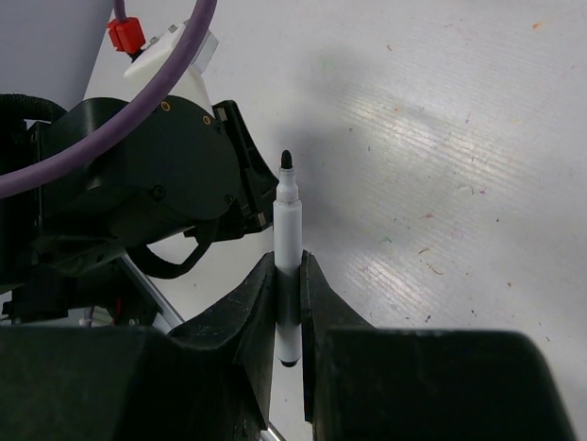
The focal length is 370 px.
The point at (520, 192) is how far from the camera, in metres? It's 0.251 m away.
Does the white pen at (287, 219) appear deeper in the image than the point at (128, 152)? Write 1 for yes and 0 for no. 0
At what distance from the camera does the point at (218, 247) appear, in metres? I'd say 0.418 m.
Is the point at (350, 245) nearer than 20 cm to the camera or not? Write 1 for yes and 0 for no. 0
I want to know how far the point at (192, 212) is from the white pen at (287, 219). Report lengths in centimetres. About 6.5 cm.
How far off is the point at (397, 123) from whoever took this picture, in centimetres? Maybe 30.6 cm.
